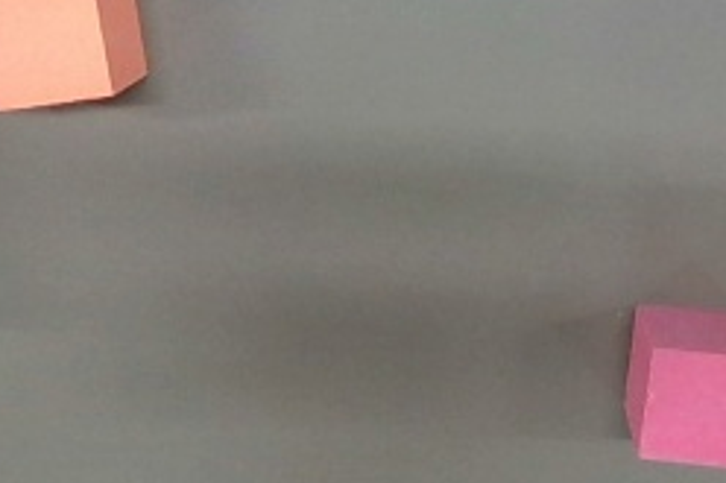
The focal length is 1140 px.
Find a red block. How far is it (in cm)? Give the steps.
Location: (698, 361)
Edges: (691, 464), (706, 313)
Apparent span = √((706 - 691)² + (464 - 313)²) = 152 px
True span ≈ 7.6 cm
Distance = focal length × true span / apparent span = 1140 × 7.6 / 152 = 57.0 cm
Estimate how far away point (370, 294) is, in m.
0.605
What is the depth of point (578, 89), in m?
0.580
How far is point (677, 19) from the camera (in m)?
0.571
